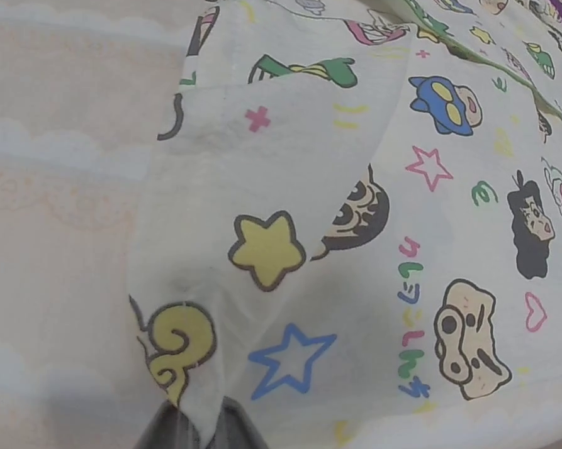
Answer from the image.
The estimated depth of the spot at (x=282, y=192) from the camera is 105 mm.
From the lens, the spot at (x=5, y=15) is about 106 mm away.
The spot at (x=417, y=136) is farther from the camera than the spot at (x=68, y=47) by 36 mm.
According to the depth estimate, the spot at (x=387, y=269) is 117 mm from the camera.
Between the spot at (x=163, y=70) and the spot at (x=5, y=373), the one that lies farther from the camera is the spot at (x=163, y=70).
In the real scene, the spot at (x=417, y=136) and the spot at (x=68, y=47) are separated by 161 mm, point to point.
